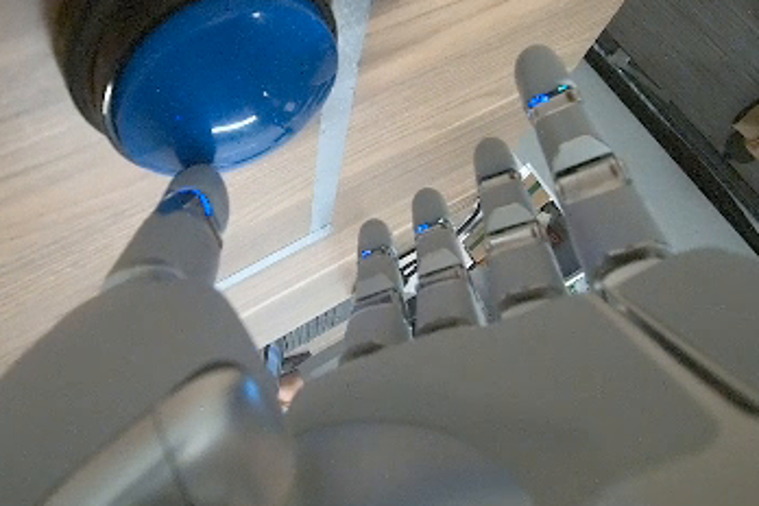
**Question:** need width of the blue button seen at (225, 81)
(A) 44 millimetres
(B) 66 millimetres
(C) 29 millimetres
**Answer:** B

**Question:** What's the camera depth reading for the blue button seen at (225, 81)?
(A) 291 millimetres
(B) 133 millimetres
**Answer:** B

